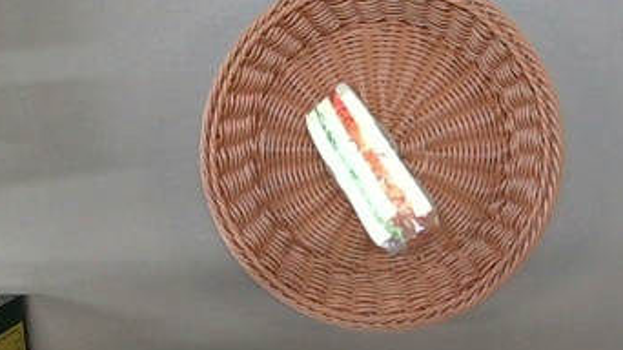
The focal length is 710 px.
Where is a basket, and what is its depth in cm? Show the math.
Pixel: (266, 61)
Edge pixels: (201, 148), (563, 148)
Size in pixels = 563 - 201 = 362 px
True size ~ 29.2 cm
Distance from the camera = focal length * true size / size in pixels = 710 * 29.2 / 362 = 57.3 cm
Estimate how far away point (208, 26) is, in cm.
61.1
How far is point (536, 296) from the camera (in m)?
0.637
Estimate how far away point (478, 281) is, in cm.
58.9
